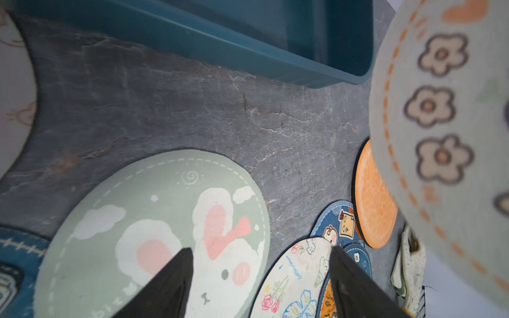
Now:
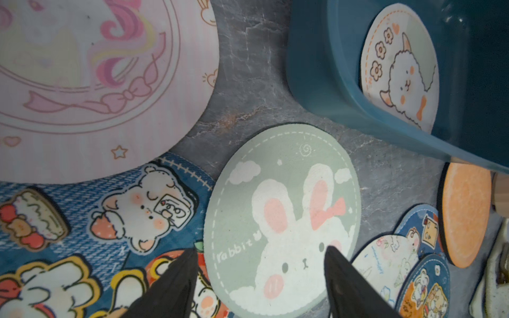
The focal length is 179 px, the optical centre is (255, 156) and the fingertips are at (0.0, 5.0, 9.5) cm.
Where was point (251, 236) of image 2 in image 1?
[120, 292]
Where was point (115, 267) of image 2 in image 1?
out of view
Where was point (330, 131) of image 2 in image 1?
[223, 151]
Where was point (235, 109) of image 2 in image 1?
[76, 147]
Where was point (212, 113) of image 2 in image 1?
[35, 157]
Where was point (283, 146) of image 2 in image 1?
[157, 178]
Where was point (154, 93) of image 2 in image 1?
out of view
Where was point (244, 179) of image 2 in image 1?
[99, 229]
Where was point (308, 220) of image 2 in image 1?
[204, 251]
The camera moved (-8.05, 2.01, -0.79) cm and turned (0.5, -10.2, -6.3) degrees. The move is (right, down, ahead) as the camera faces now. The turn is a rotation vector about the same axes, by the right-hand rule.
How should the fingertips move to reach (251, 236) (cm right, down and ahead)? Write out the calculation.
Same point in image 1: (120, 292)
Lens distortion: small
With the camera's turn undone = (120, 292) rotated by (-0.5, 10.2, 6.3) degrees = (152, 267)
Parallax in x = 152 - 251 = -99 px
Pixels from centre = 152 - 255 = -103 px
Depth = (focal length * move right - pixels from centre * move ahead) / parallax = (179 * (-8.05) - (-103) * (-0.79)) / (-99) = (-1440.95 - 81.37) / (-99) = -1522.32 / (-99) = 15.4 cm
Right of the camera: about -0.4 cm
Down from the camera: about 6.4 cm
Offset = (right, down, depth) - fingertips = (-0.4, 6.4, 15.4) - (0.0, 5.0, 9.5) = (-0.4, 1.4, 5.9) cm
Would closing now pinch that exact spot? no
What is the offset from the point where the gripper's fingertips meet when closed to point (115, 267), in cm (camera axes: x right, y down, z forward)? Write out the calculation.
Same point in image 1: out of view, so can't triangulate
Estimated depth: about 11.8 cm
Right of the camera: about -9.3 cm
Down from the camera: about 6.9 cm
Offset = (right, down, depth) - fingertips = (-9.3, 6.9, 11.8) - (0.0, 5.0, 9.5) = (-9.3, 1.9, 2.3) cm
Would closing now pinch that exact spot? no
